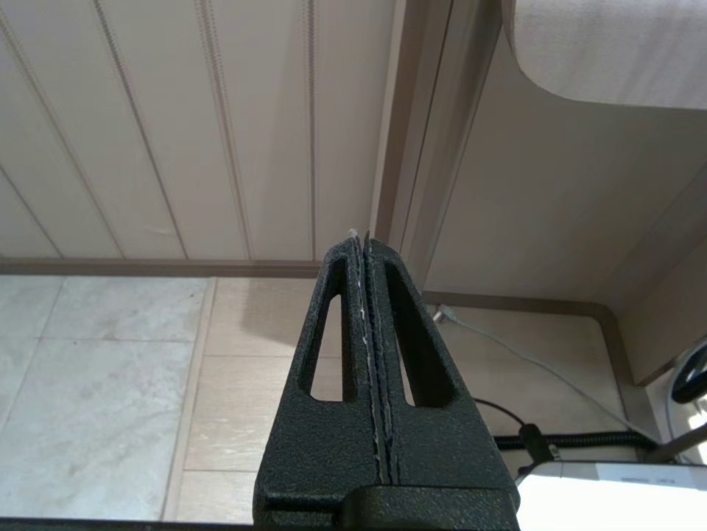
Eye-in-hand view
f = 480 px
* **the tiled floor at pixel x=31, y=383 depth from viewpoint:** 77.6 cm
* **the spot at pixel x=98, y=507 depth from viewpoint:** 67.5 cm
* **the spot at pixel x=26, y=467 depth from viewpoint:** 69.8 cm
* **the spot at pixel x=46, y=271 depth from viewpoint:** 89.9 cm
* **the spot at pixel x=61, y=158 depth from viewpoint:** 70.1 cm
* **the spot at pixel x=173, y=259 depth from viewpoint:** 89.8 cm
